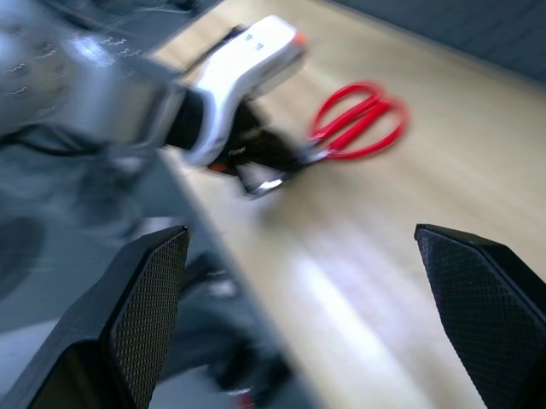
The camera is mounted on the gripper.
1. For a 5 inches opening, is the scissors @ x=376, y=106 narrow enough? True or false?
true
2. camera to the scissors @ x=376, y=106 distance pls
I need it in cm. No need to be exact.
34 centimeters
